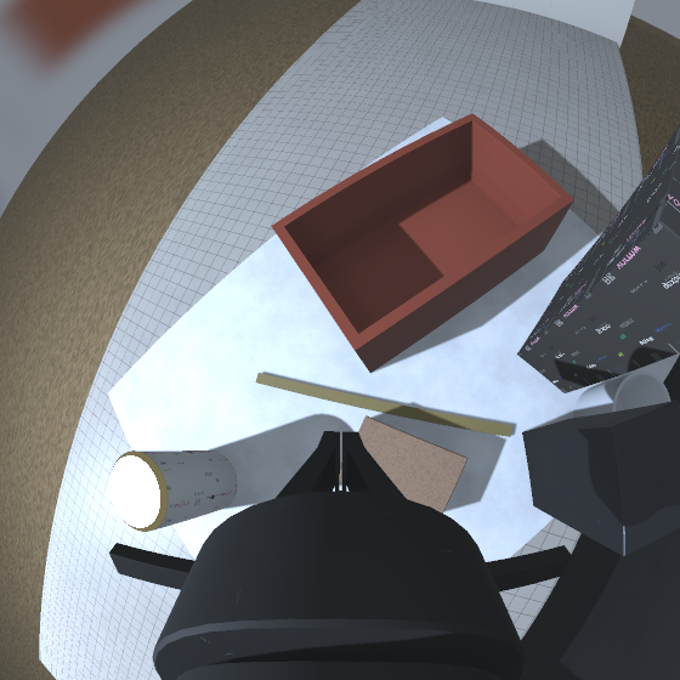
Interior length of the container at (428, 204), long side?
around 8.4 inches
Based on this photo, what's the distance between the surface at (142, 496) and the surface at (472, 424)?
around 11.2 inches
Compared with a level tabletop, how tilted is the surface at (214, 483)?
around 90°
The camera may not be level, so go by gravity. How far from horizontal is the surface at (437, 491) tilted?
around 0°
